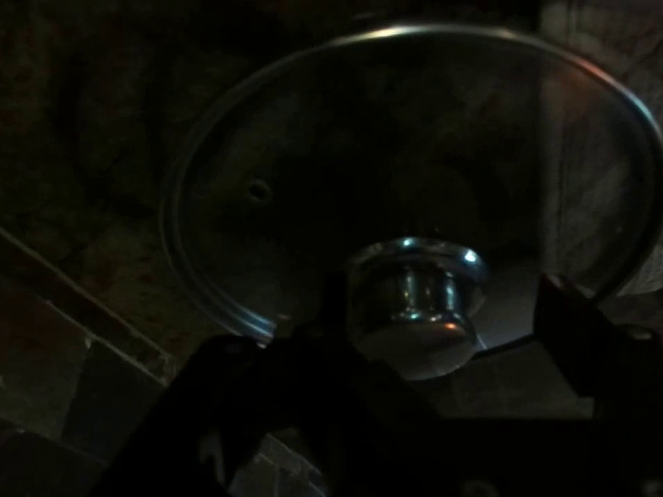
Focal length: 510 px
Input: Next: the spot at (x=581, y=289) or the lid at (x=385, y=158), which is closer to the camera? Not visible? Then just say "can't see it".
Output: lid at (x=385, y=158)
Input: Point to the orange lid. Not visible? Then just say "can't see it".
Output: can't see it
Input: Give a pixel on the counter, and its distance along the optical axis in cm. Not visible? Then just say "can't see it".
Output: (x=54, y=152), 18 centimetres
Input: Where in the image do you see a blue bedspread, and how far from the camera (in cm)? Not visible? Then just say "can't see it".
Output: can't see it
Input: distance from camera to the spot at (x=394, y=154)? Answer in cm. No need to be exact. Leave out the unit.
Output: 18
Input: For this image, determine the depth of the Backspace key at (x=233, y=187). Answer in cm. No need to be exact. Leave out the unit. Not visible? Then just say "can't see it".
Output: can't see it
